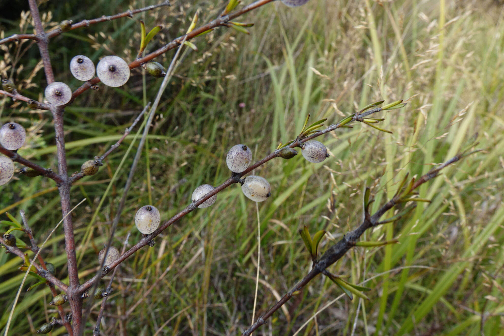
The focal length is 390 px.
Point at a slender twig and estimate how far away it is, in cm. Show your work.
Position in the image: (217, 190)
Endpoints: (79, 288), (379, 107)
Span in the image = sqrt((379 - 79)^2 + (288 - 107)^2) = 350 px
True span ≈ 7.2 cm
Depth = focal length * true span / span in the image = 390 * 7.2 / 350 = 8.0 cm
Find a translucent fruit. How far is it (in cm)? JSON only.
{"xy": [113, 71], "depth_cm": 8.0}
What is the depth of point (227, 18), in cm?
7.9
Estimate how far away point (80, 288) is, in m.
0.081
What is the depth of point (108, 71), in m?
0.079
